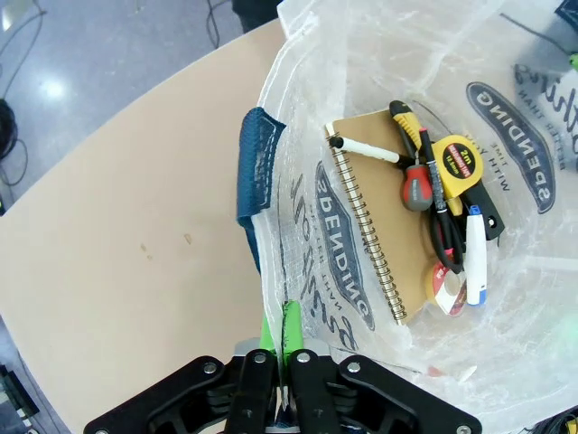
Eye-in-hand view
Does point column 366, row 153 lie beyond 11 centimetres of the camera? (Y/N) Y
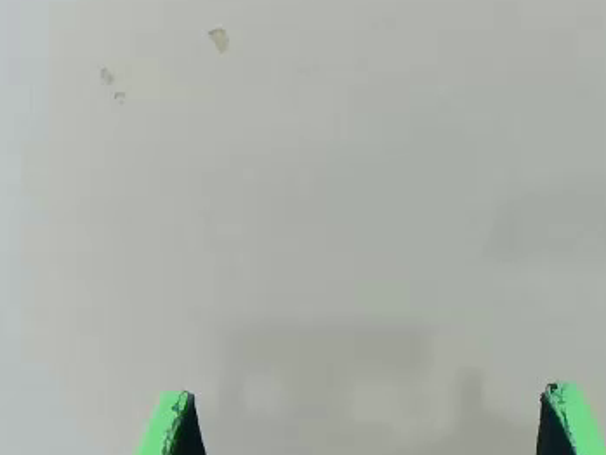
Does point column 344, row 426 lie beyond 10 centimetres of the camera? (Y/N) Y
